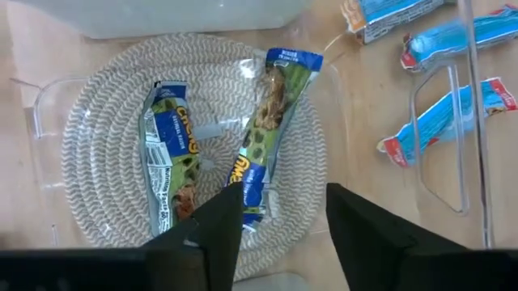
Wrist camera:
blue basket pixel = No blue basket visible.
